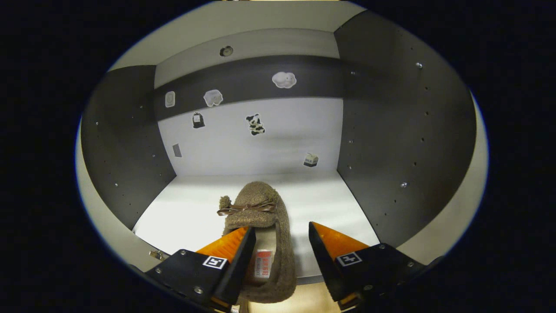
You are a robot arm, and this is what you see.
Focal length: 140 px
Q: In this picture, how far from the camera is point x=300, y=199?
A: About 279 millimeters from the camera.
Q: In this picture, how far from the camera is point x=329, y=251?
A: About 79 millimeters from the camera.
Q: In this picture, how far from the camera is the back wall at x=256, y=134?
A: About 315 millimeters from the camera.
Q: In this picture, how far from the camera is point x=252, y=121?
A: About 299 millimeters from the camera.
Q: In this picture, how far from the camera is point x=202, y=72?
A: About 224 millimeters from the camera.
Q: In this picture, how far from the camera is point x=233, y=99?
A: About 269 millimeters from the camera.
